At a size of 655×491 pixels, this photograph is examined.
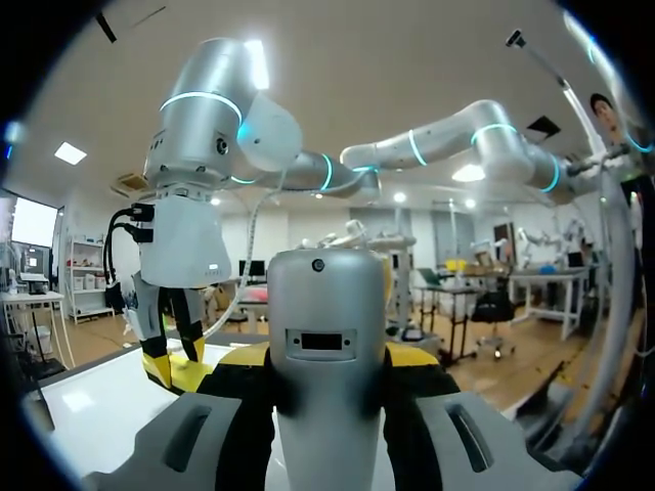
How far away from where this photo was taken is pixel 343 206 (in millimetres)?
5229

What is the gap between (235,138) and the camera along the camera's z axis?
0.18 metres

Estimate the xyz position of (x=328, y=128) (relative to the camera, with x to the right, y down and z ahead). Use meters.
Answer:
(-0.054, -1.522, 2.334)

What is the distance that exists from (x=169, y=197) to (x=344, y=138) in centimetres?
285.4

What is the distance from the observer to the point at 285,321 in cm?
7.7

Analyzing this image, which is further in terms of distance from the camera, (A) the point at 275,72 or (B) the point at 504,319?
(B) the point at 504,319

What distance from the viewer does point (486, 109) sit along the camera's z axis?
298mm

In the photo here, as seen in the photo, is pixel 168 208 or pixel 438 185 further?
pixel 438 185

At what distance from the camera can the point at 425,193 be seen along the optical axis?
169.51 inches

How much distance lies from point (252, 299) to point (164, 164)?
1437 millimetres

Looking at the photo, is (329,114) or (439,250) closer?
(329,114)

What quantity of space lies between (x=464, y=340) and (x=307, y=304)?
221.0 cm

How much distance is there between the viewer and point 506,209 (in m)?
4.42

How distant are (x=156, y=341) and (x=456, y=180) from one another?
15.153 ft

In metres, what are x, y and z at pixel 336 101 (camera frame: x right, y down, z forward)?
(0.039, -1.576, 1.860)

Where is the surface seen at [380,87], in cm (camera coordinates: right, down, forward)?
(46.6, -162.0, 162.6)

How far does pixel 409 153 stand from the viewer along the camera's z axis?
0.47 m

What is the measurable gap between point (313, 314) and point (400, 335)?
201.6 cm

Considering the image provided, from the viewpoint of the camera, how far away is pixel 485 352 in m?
1.68

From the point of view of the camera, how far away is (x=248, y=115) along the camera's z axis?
20.2 centimetres

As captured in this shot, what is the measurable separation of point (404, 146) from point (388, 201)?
4.62 meters

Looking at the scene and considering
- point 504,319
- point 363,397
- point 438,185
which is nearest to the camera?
point 363,397

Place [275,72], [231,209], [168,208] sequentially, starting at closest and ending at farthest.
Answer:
[168,208], [275,72], [231,209]
